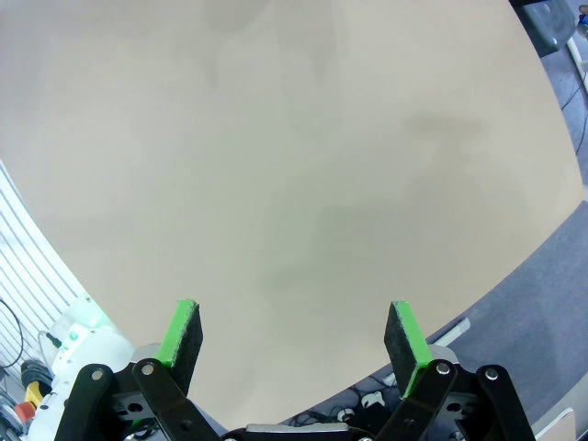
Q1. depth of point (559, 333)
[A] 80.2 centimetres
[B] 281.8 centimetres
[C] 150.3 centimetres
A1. [C]

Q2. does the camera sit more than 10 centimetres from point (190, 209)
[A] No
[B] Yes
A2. [B]

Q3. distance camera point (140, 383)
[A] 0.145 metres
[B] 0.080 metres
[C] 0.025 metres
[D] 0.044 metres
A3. [B]

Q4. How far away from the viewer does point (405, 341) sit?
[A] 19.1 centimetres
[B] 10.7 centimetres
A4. [B]

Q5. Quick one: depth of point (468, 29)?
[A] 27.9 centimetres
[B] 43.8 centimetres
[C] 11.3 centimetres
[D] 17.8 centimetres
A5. [A]

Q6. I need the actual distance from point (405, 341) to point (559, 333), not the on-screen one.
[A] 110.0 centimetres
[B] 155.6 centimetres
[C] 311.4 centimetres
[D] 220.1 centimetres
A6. [D]

